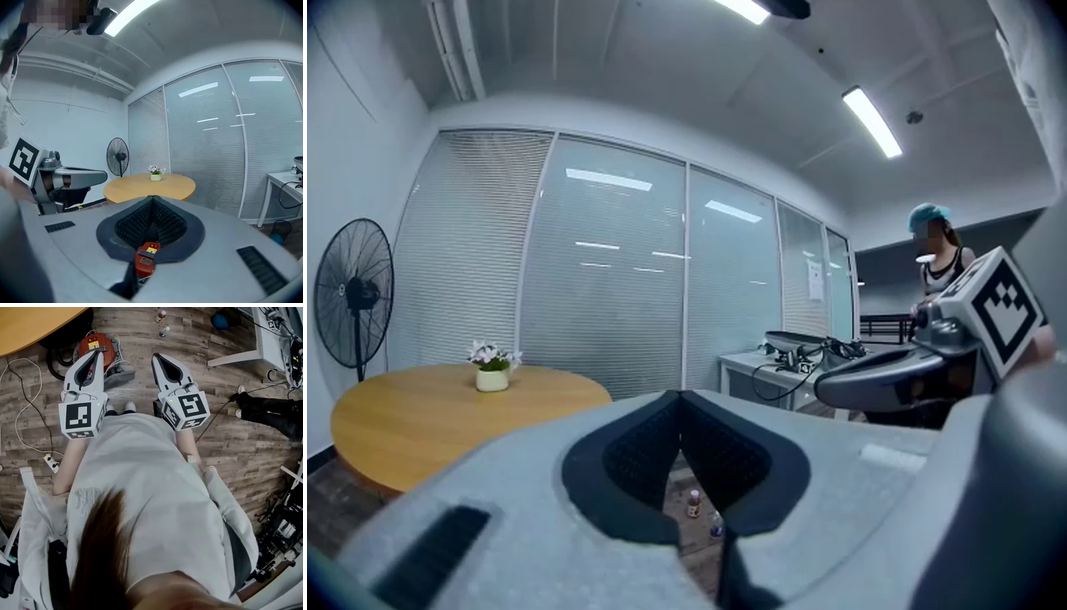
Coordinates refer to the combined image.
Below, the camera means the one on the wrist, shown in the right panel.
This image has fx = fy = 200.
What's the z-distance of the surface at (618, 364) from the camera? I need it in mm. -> 1285mm
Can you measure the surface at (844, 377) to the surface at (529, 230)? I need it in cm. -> 152cm
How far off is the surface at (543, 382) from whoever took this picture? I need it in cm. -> 77cm
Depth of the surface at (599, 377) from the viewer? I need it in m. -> 1.23m
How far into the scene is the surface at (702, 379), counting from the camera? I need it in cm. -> 156cm
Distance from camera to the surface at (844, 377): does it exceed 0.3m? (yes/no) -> no
